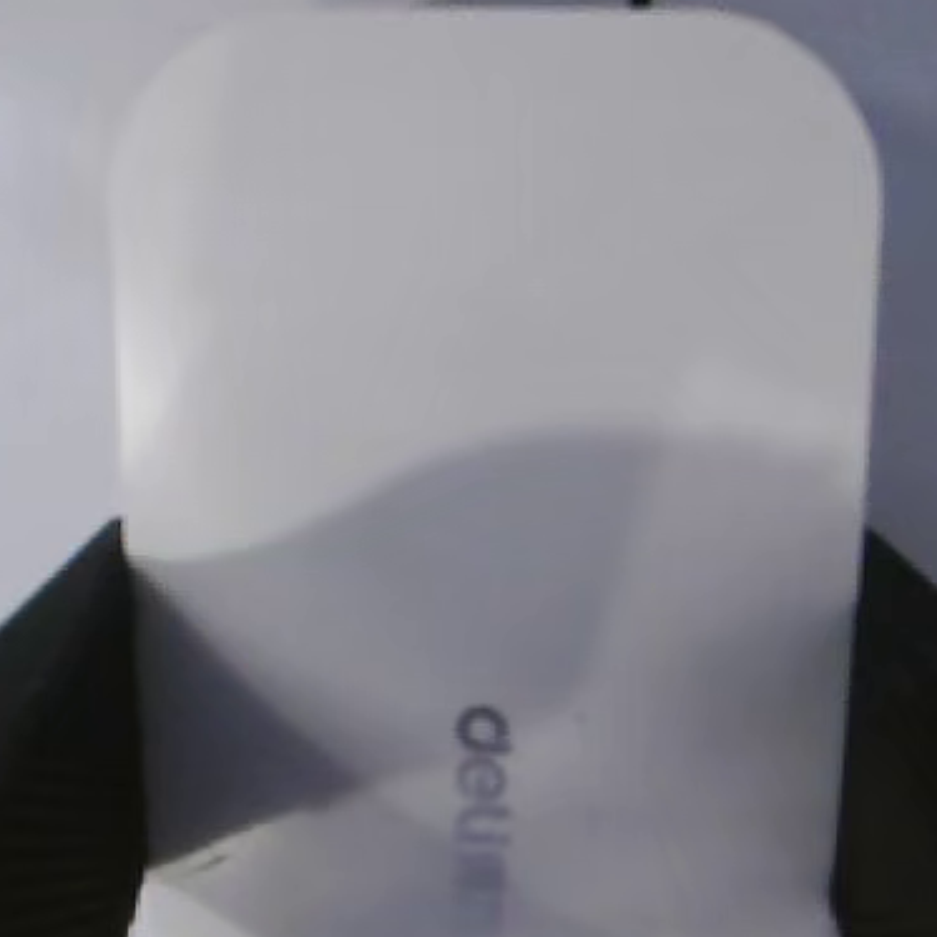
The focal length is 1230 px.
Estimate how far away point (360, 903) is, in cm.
10.6
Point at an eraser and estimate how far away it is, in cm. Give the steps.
Location: (491, 455)
Edge pixels: (124, 497), (865, 497)
Span in the image = 865 - 124 = 741 px
Real span ≈ 6.1 cm
Depth = focal length × real span / span in the image = 1230 × 6.1 / 741 = 10.1 cm
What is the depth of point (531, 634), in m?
0.102
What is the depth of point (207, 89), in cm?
9.8
